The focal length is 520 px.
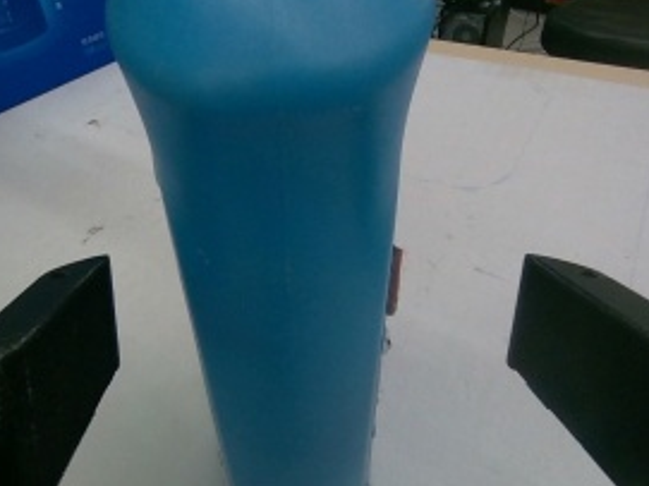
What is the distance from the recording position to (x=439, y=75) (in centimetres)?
45.1

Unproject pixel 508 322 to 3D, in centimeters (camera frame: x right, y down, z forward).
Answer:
(8.0, 3.5, 23.9)

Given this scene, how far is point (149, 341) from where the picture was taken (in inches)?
8.88

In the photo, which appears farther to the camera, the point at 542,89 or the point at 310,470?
the point at 542,89

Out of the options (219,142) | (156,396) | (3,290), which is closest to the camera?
(219,142)

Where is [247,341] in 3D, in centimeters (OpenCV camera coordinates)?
(-1.4, 1.8, 9.4)

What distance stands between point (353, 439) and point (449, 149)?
26.9 cm

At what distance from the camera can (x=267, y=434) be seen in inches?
4.32

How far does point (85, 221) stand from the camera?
11.53 inches

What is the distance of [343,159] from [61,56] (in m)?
0.456

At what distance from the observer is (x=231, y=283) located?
0.282 ft

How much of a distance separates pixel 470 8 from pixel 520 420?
1804mm

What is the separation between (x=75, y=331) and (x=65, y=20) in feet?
1.462

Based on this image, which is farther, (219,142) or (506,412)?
(506,412)

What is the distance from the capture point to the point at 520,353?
105 millimetres

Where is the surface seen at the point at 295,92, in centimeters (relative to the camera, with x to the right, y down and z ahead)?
(-0.4, -1.9, 6.4)

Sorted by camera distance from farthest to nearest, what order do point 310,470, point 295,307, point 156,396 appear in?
point 156,396, point 310,470, point 295,307

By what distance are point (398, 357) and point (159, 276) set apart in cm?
12.4

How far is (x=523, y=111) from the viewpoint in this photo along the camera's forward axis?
397 millimetres

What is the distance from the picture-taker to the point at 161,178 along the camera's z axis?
79 millimetres

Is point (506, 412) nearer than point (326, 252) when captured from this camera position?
No

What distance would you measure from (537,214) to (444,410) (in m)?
0.144

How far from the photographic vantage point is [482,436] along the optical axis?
195 millimetres
